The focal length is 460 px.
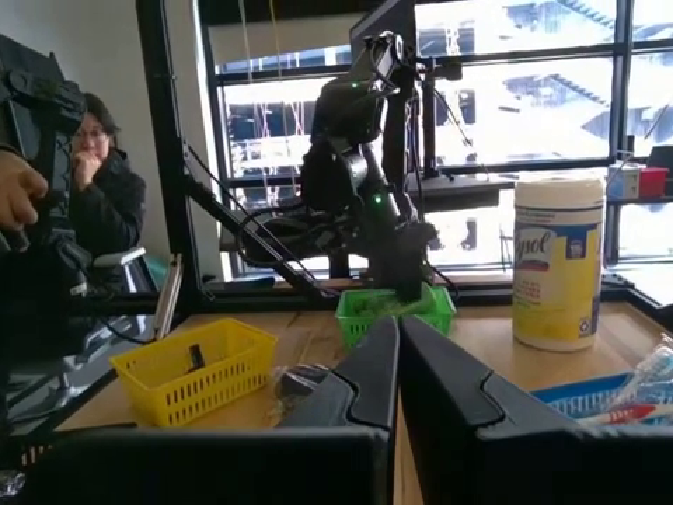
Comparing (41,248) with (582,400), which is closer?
(582,400)

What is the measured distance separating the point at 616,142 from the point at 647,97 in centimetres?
37.0

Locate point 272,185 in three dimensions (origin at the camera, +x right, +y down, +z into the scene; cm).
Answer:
(-49.4, -52.1, 358.1)

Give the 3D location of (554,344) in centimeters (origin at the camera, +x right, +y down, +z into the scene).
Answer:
(27.1, 11.4, 54.9)

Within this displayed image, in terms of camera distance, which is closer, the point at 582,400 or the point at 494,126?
the point at 582,400

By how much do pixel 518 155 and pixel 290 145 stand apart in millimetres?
1736

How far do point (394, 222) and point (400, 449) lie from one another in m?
0.260

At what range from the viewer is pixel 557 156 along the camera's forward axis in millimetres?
3358

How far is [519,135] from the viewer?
3374 millimetres

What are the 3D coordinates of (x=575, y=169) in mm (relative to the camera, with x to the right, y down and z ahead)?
(1807, -631, 3331)

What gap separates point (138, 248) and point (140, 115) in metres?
1.722

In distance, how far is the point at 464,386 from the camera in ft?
0.223

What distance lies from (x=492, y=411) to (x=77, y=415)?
0.552 m

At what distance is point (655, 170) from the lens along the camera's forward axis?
79.64 inches

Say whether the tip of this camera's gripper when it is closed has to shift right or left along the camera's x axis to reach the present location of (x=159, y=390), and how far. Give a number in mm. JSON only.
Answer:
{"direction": "left", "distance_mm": 183}

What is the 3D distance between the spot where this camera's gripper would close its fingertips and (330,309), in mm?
660

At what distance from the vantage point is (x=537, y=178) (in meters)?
0.545

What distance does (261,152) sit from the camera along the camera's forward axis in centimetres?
354.2

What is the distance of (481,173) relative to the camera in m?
3.461

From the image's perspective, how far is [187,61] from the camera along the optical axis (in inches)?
128.53

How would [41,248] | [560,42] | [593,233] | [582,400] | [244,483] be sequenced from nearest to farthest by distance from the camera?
1. [244,483]
2. [582,400]
3. [593,233]
4. [41,248]
5. [560,42]

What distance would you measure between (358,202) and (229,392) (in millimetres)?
257

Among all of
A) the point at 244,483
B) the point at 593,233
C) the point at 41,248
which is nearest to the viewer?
the point at 244,483

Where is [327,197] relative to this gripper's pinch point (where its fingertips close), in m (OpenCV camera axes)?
(-0.026, -0.081, 0.408)

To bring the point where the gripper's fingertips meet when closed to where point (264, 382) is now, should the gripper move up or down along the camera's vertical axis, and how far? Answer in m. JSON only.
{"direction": "down", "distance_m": 0.132}

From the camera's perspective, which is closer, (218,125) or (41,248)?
(41,248)

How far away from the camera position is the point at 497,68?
3.312 meters
